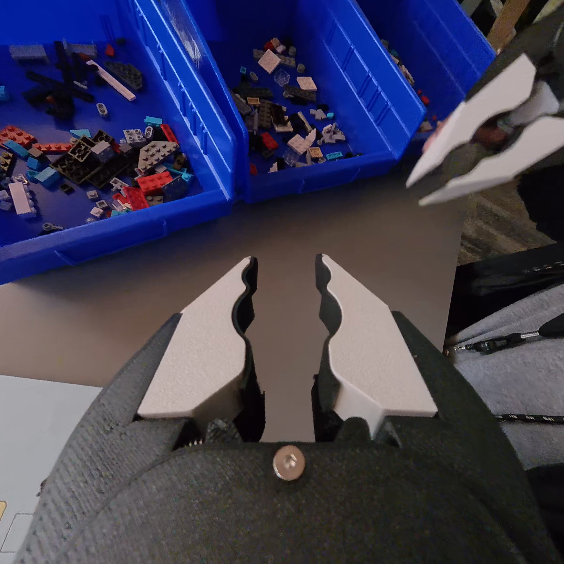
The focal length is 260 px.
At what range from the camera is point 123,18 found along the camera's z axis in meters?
0.30

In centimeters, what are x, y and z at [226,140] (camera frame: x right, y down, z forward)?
(-4.3, -11.0, 20.7)

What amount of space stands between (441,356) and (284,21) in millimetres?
522

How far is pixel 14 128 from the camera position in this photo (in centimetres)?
26.0

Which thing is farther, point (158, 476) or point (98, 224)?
point (98, 224)

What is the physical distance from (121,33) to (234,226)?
10.95 inches

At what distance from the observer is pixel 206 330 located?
3.42 inches

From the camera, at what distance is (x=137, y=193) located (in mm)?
265

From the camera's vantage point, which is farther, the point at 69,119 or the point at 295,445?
the point at 69,119

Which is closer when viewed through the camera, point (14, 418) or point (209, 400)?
point (209, 400)

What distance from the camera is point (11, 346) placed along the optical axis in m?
0.21

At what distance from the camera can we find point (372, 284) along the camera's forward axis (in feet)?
1.03

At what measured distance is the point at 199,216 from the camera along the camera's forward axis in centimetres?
24.0

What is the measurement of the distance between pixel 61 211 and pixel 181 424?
0.28 metres

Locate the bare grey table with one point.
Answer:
(213, 279)

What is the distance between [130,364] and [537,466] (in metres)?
0.29

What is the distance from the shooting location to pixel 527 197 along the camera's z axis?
34.6 cm

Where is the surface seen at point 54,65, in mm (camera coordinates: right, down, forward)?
(-248, -235, 295)
